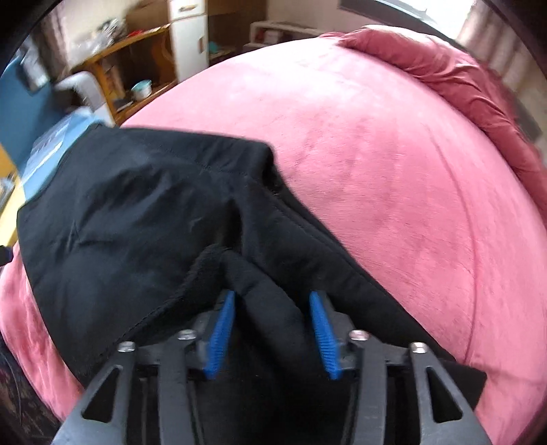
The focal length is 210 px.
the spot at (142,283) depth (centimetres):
11.8
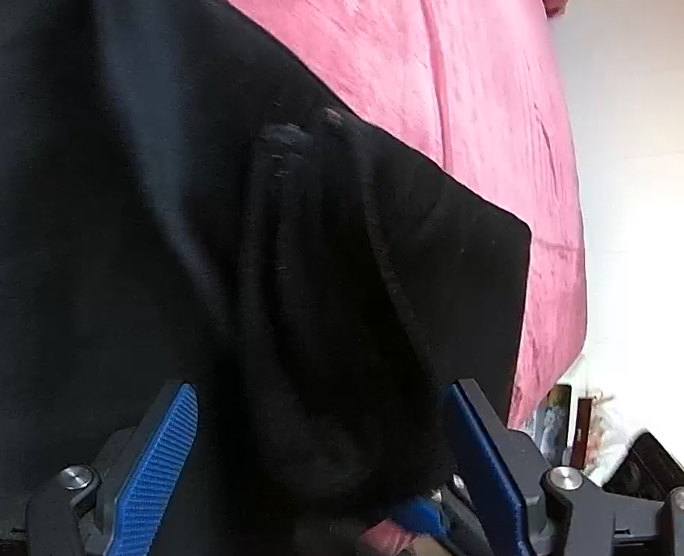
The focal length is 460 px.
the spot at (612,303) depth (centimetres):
168.4
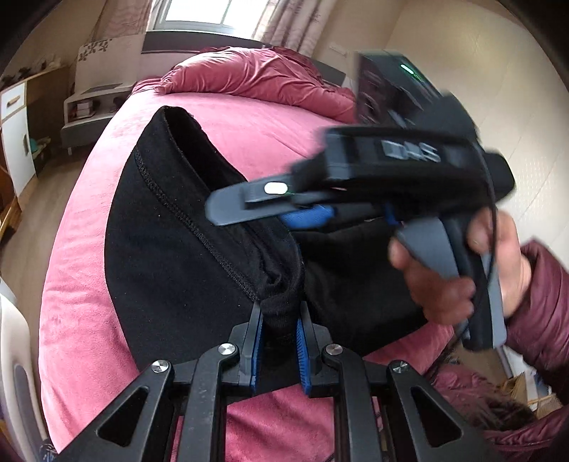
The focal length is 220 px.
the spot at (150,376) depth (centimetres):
5.5
